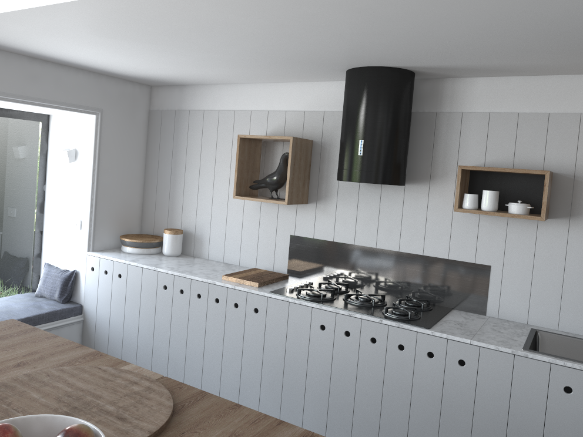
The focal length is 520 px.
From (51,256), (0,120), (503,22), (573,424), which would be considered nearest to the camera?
(503,22)

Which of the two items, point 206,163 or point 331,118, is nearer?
point 331,118

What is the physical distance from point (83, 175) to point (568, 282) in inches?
134

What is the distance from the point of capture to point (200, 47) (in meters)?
2.77

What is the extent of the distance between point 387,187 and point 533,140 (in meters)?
0.88

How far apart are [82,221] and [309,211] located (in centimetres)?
183

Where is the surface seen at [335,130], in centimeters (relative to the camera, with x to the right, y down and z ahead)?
(30, -61, 357)

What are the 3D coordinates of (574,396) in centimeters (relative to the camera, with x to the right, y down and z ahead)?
(126, 79, 246)

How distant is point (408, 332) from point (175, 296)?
1.62 m

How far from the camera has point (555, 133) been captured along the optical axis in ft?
9.65

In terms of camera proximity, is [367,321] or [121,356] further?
[121,356]

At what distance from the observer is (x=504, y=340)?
2.70 meters

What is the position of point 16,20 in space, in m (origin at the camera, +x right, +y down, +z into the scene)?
(-1.35, -0.97, 2.42)

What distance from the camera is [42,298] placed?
407 centimetres

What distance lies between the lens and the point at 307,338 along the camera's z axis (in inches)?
122

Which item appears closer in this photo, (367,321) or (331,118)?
(367,321)

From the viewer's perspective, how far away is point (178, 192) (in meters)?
4.28

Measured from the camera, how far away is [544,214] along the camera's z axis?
277 cm

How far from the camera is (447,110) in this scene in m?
3.22

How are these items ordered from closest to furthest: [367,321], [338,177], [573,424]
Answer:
[573,424] < [367,321] < [338,177]

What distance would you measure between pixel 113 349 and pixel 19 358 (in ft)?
6.89

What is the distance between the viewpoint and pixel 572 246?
294 cm

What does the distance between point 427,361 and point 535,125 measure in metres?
1.44
